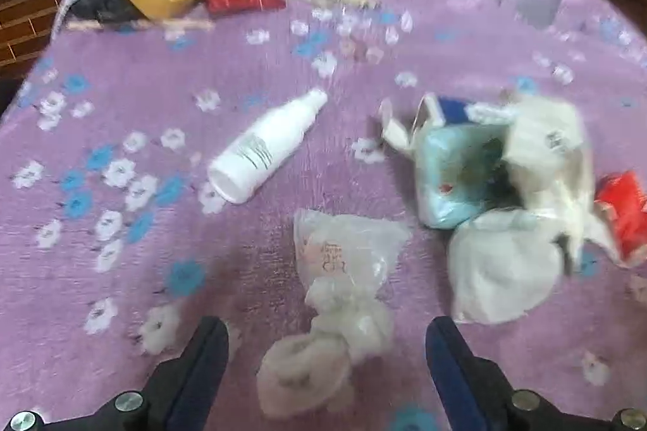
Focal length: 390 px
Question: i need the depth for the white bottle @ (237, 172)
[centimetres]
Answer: 20.2cm.

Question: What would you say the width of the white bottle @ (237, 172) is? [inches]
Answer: 1.1in.

